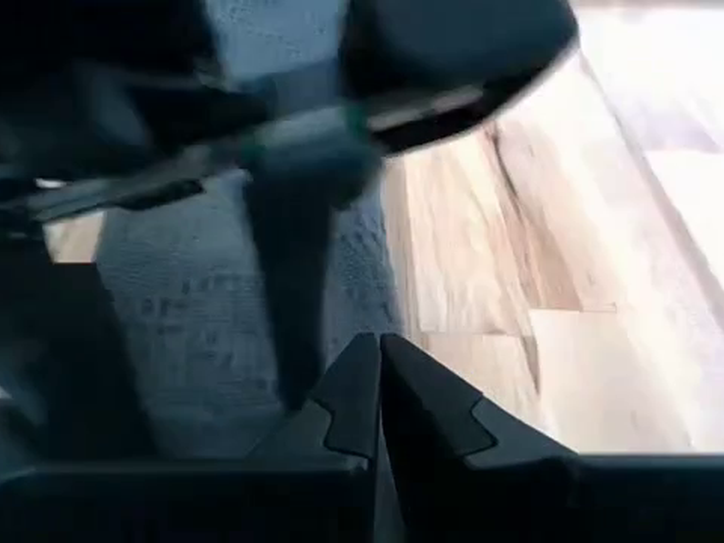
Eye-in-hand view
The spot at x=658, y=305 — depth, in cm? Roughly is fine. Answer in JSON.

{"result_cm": 20}

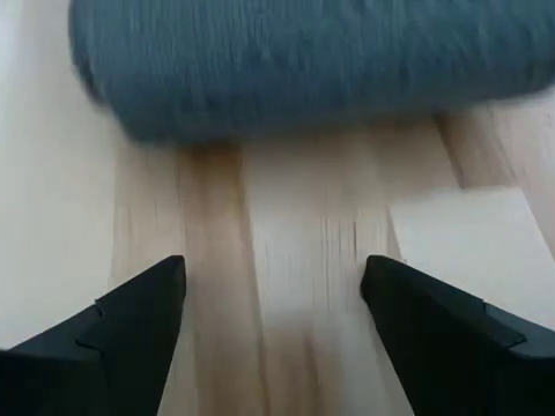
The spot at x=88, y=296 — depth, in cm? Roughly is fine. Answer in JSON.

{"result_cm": 11}

